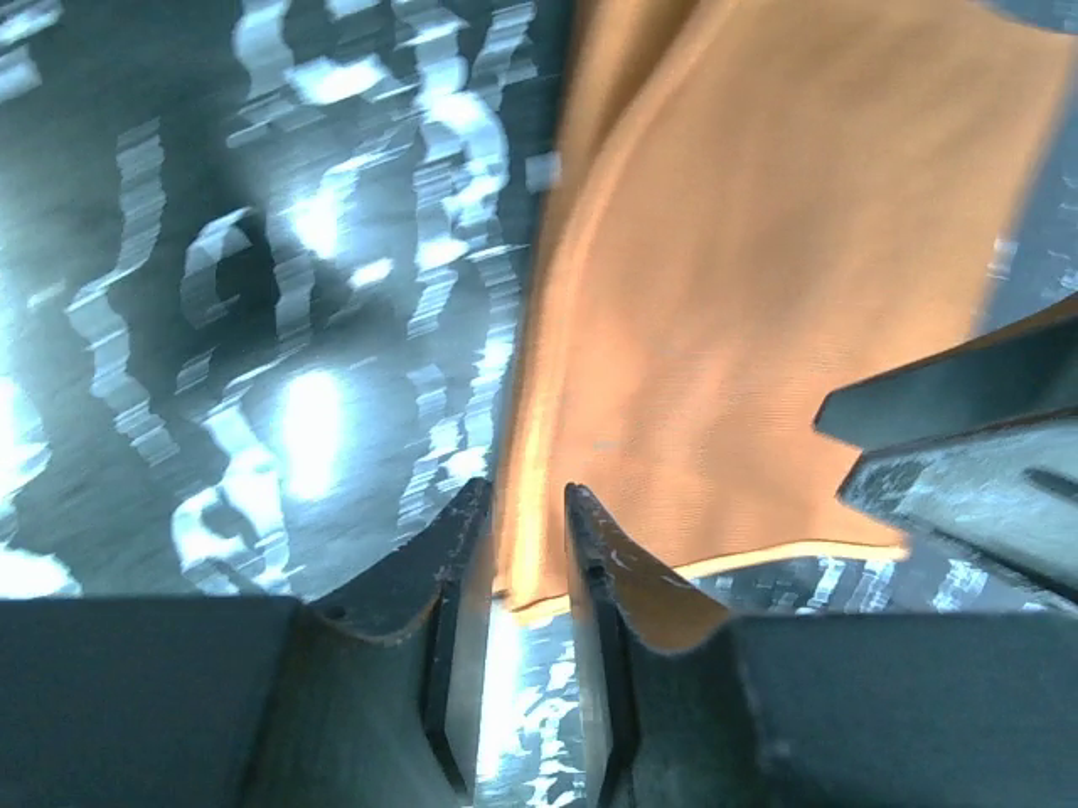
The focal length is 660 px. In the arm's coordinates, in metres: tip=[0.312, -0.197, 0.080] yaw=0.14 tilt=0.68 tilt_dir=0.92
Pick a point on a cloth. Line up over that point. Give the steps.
Cloth: at (795, 175)
Where the gripper would land: (423, 394)
Offset right in the picture ≈ 0.149 m
Offset up in the picture ≈ 0.062 m
Picture right, in the arm's axes = (cos(yaw), sin(yaw)) = (cos(0.14), sin(0.14)) = (0.990, 0.140)
Picture up, in the arm's axes = (-sin(yaw), cos(yaw)) = (-0.140, 0.990)
Move = offset right × picture right + offset up × picture up = 0.149 × (0.990, 0.140) + 0.062 × (-0.140, 0.990) = (0.139, 0.082) m
Goal = tip + move = (0.312, -0.197) + (0.139, 0.082) = (0.451, -0.115) m
Length of the move = √(0.139² + 0.082²) = 0.161 m
Already lined up (within 0.02 m)? 0.161 ≥ 0.02, so no
